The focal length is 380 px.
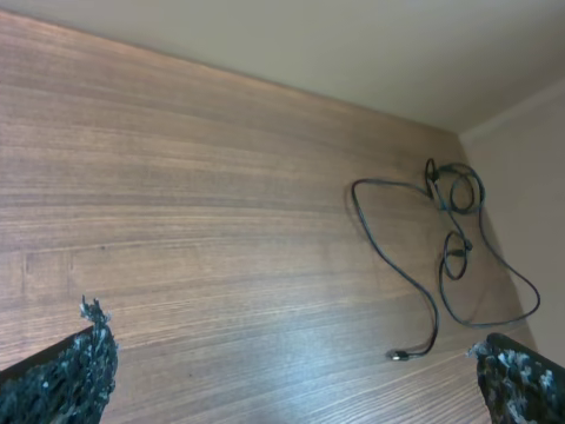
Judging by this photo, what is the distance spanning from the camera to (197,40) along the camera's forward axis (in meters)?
0.538

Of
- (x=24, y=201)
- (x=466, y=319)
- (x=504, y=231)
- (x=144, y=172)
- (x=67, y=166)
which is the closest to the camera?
(x=24, y=201)

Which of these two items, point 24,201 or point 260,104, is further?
point 260,104

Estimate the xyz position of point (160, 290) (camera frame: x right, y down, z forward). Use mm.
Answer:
(-133, 86, 426)

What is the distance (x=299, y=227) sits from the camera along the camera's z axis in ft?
1.871

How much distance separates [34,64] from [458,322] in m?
0.767

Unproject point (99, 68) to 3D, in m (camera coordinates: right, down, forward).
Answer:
(-0.226, -0.177, 0.481)

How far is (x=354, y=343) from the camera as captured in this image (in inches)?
21.62

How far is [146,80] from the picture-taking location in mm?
513

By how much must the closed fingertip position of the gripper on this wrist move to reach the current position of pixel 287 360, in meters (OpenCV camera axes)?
(0.003, 0.154, 0.385)

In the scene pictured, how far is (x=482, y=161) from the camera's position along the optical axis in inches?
37.58

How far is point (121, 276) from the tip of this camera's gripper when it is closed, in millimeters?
359

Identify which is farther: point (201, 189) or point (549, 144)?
point (549, 144)

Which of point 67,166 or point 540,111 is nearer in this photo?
point 67,166

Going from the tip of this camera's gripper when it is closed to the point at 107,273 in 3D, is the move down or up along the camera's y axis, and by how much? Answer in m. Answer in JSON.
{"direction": "down", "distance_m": 0.030}

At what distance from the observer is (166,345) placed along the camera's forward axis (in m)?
0.408

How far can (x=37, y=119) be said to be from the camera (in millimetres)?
419

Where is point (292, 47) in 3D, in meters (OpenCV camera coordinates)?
(0.016, -0.253, 0.588)

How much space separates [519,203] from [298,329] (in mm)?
684

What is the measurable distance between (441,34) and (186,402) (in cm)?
65.3

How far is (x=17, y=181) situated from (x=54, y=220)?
5.1 cm

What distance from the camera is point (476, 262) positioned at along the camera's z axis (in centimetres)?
82.2

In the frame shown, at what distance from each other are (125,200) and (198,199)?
3.46 inches

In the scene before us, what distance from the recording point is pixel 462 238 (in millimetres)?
822

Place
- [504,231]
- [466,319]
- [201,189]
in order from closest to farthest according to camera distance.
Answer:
[201,189], [466,319], [504,231]

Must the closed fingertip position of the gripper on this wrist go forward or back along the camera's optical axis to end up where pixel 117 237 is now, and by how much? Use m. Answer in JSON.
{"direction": "forward", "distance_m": 0.325}

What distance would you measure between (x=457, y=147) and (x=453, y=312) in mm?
462
